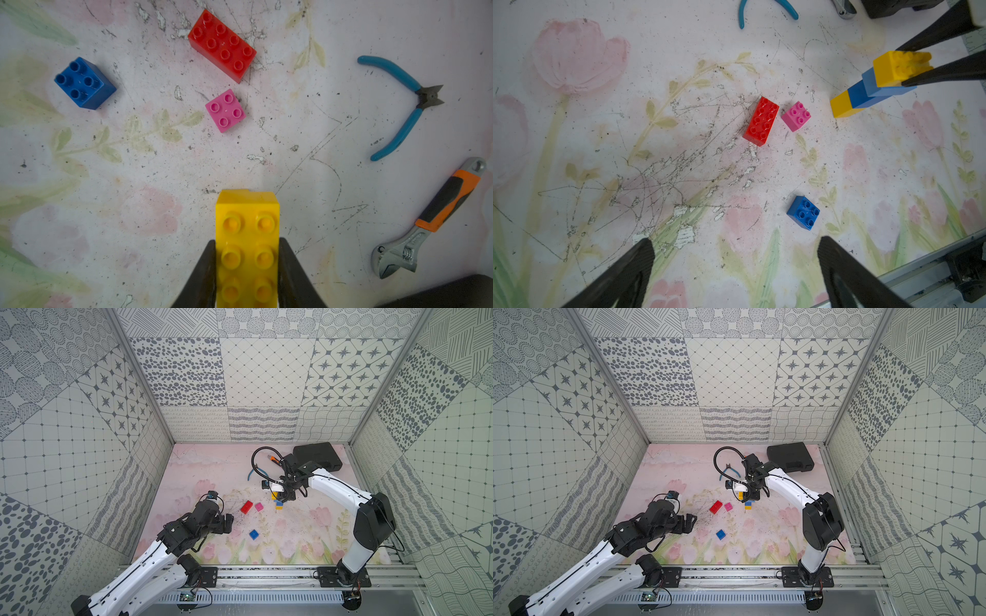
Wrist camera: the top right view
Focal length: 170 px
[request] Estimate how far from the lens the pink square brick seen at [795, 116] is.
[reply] About 26.9 cm from the camera.
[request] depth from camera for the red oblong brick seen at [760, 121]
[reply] The depth is 24.9 cm.
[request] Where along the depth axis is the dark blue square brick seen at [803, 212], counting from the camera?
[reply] About 23.6 cm from the camera.
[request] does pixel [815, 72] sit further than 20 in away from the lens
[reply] no
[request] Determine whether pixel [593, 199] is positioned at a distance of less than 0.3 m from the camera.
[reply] yes
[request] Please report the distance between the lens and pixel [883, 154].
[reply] 31.9 cm from the camera.
